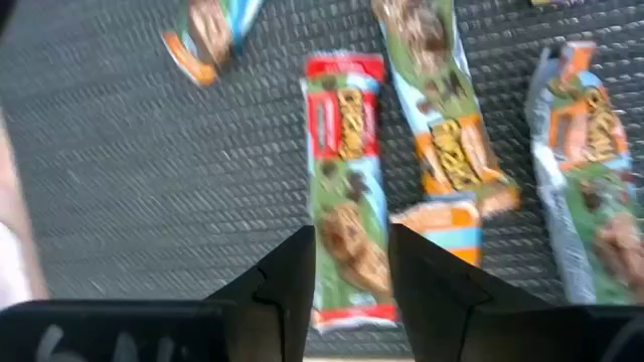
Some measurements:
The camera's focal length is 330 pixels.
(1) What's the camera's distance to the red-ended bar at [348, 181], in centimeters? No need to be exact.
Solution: Around 16 cm
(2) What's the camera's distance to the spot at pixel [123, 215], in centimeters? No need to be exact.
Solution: Around 22 cm
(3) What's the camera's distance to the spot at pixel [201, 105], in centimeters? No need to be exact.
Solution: Around 19 cm
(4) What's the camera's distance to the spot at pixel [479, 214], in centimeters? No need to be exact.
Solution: Around 15 cm
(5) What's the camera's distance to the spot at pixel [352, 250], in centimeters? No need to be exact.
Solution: Around 16 cm
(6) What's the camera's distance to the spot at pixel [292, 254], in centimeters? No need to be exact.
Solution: Around 8 cm
